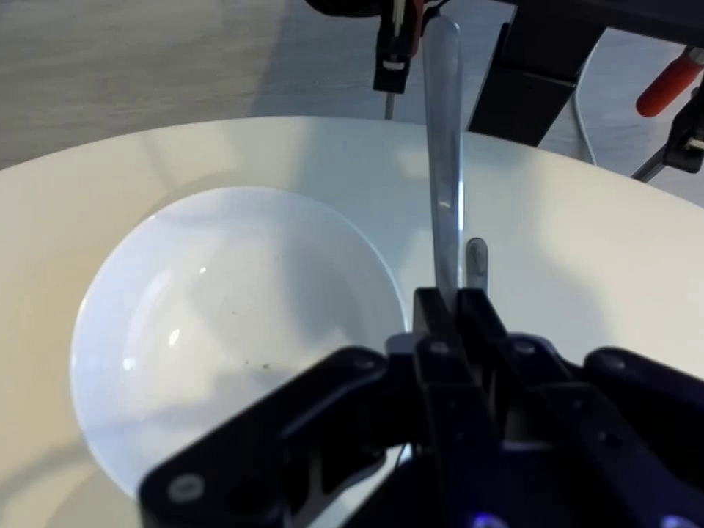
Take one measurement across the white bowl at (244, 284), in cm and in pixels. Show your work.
True size ≈ 17.2 cm
Edges: (72, 397), (356, 229)
Size in the image = √((356 - 72)² + (397 - 229)²) = 330 px
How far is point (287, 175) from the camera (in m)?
0.357
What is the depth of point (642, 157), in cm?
113.5
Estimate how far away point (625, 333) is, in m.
0.329
